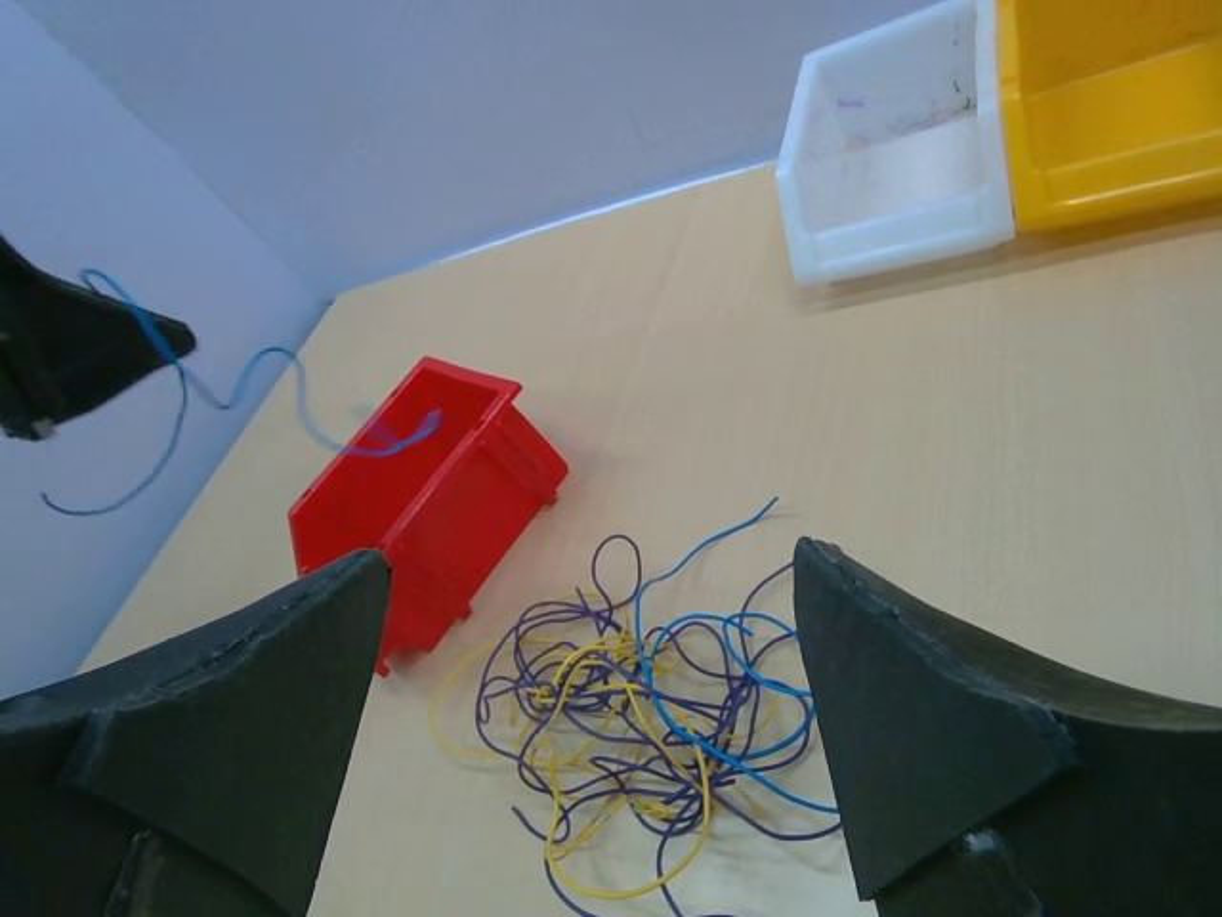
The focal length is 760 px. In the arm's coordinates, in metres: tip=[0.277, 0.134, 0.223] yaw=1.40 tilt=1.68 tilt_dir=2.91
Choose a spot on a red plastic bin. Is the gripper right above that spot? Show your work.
Red plastic bin: at (443, 505)
Spot straight below the gripper: (878, 877)
Error right in the picture: about -0.177 m
Error up in the picture: about 0.205 m
Picture right, in the arm's axes = (cos(yaw), sin(yaw)) = (cos(1.40), sin(1.40)) = (0.170, 0.985)
Picture up, in the arm's axes = (-sin(yaw), cos(yaw)) = (-0.985, 0.170)
Move = error right * picture right + error up * picture up = -0.177 * (0.170, 0.985) + 0.205 * (-0.985, 0.170) = (-0.232, -0.139) m
New position = tip + move = (0.277, 0.134) + (-0.232, -0.139) = (0.045, -0.005) m
Length of the move = sqrt((-0.232)^2 + (-0.139)^2) = 0.270 m
Lined up (within 0.02 m)? 0.270 >= 0.02, so no
